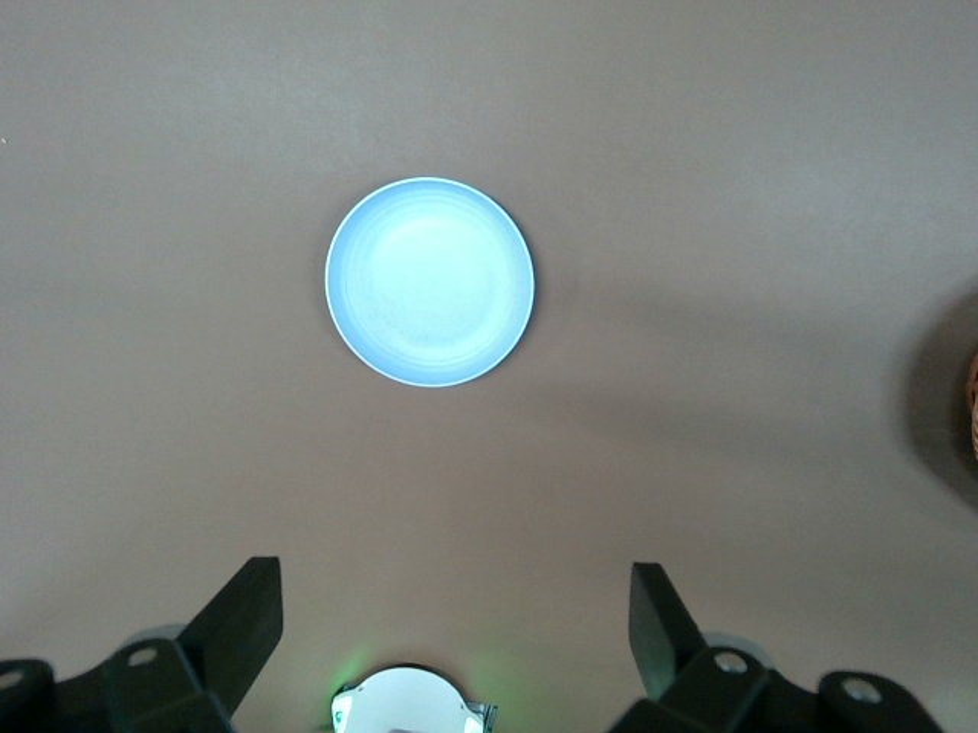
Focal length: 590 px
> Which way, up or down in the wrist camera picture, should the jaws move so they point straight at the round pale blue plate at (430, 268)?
Up
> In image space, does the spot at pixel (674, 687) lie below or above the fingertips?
Below
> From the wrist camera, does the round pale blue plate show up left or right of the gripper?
Left
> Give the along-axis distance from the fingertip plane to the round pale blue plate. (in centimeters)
42.7 cm
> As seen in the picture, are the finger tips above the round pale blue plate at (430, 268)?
No
